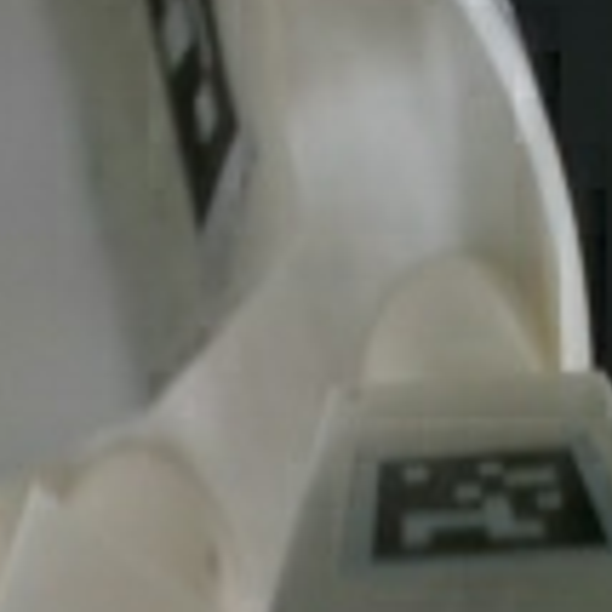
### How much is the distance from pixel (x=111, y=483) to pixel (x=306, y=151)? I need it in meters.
0.045 m

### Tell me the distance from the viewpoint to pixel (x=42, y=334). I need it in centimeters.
7.1 cm

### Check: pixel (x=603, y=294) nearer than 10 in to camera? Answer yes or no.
Yes

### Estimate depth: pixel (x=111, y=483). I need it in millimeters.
148 mm

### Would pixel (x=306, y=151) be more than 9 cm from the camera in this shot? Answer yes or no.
Yes

